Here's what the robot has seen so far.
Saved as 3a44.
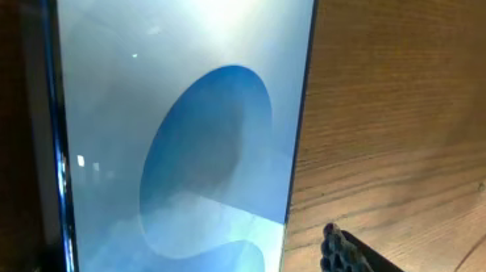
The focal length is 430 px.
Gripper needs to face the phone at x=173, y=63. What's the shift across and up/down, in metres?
0.00 m to the left, 0.04 m up.
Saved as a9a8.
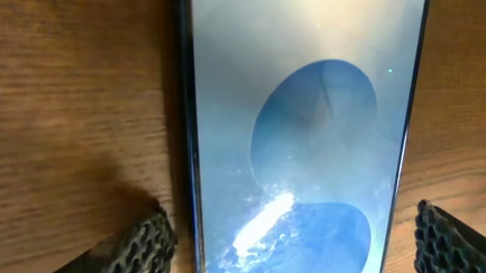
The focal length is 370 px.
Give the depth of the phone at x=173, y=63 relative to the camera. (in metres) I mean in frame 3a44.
0.08 m.
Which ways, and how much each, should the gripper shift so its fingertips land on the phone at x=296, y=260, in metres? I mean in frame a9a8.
0.00 m to the right, 0.03 m down, 0.01 m forward.
